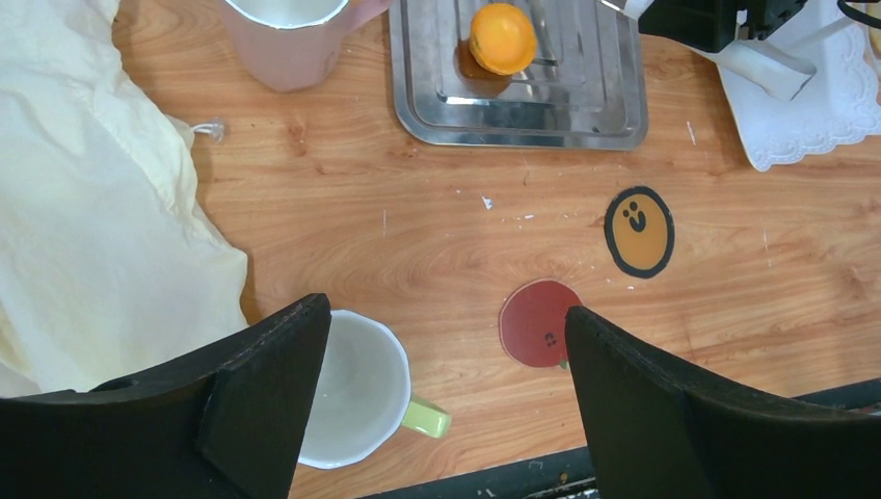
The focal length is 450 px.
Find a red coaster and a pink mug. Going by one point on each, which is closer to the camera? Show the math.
Red coaster: pixel (539, 301), depth ≈ 40.4 cm
Pink mug: pixel (286, 31), depth ≈ 25.2 cm
Comparison: 25.2 < 40.4
Closer to the camera: pink mug
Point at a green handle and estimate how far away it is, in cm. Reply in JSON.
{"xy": [426, 418], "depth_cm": 26.6}
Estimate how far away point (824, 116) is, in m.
0.534
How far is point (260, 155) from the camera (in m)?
0.346
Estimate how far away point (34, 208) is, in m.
0.254
